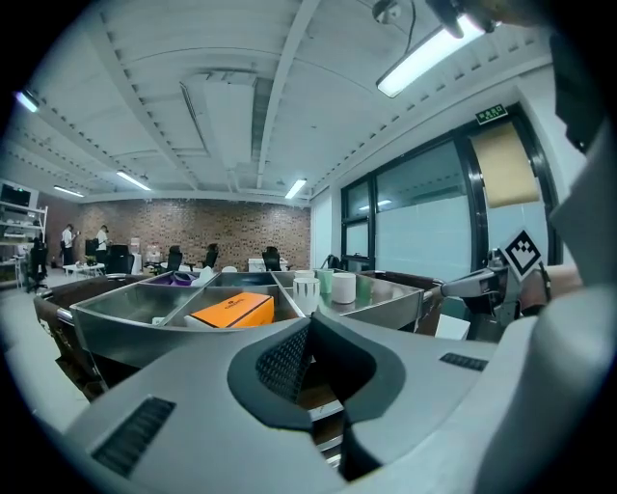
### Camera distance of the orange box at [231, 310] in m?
Approximately 0.22 meters

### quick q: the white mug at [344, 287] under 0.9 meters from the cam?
Yep

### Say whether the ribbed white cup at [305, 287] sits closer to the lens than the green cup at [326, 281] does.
Yep

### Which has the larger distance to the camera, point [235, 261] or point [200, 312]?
Point [235, 261]

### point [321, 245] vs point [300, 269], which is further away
Point [300, 269]

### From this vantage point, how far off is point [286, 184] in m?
Approximately 3.83 meters

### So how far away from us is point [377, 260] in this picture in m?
Approximately 2.54 meters

